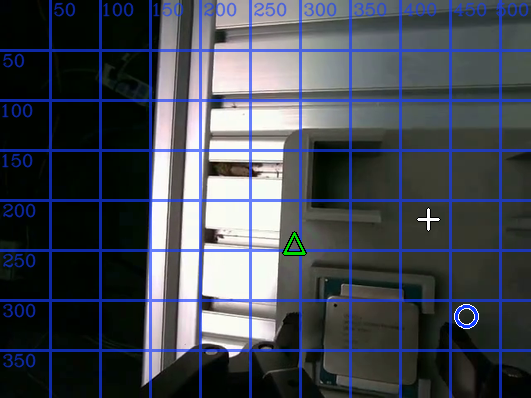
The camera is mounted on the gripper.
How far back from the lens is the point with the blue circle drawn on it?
15.4 cm
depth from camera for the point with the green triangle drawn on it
17.4 cm
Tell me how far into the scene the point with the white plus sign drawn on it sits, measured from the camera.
15.9 cm
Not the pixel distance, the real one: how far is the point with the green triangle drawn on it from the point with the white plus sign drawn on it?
6.7 cm
